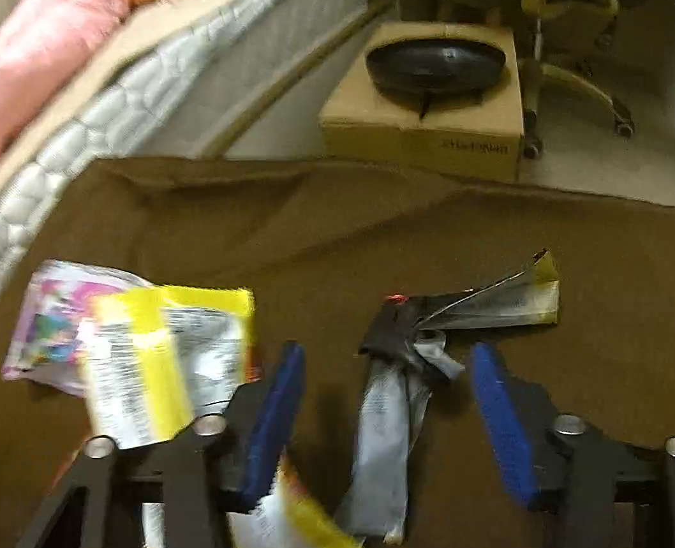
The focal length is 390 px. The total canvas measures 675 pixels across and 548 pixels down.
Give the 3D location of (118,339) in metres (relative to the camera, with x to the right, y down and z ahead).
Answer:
(-0.076, 0.023, 0.121)

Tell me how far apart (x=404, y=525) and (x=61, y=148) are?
1.578ft

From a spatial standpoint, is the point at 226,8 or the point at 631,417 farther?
the point at 226,8

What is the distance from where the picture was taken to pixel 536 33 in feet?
2.80

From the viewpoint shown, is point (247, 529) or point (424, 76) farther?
point (424, 76)

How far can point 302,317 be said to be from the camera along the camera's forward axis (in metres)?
0.15

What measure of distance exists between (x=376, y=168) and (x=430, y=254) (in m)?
0.05

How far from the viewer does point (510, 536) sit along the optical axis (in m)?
0.10

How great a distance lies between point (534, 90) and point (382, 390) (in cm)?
104.8

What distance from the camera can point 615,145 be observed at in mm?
846

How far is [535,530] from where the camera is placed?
0.319ft

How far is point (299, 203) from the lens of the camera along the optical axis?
177 millimetres

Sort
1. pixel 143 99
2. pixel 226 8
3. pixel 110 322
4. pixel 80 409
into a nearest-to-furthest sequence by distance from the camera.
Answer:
pixel 110 322 → pixel 80 409 → pixel 143 99 → pixel 226 8

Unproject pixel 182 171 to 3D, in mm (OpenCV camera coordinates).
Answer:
(-87, -55, 201)

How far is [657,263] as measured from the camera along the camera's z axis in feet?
0.43

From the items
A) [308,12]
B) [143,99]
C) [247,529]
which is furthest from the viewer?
[308,12]

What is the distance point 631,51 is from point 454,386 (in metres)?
1.45

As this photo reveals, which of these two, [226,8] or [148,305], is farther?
[226,8]

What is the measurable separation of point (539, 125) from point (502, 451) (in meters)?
1.10

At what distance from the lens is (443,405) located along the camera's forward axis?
12.6 centimetres

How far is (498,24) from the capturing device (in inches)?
38.40

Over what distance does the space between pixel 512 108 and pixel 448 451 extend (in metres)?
0.56

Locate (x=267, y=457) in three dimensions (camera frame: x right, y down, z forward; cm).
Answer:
(-1.6, 3.9, 7.8)
